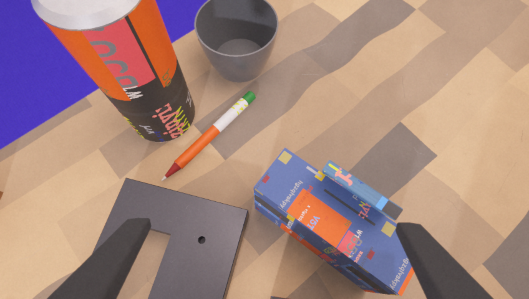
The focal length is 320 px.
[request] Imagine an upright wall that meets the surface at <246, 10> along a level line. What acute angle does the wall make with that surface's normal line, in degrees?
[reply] 81
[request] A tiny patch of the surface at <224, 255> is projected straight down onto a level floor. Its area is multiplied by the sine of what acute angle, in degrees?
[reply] 90
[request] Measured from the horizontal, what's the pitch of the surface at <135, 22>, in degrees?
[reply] 90
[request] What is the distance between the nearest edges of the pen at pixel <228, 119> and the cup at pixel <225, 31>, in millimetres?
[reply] 12
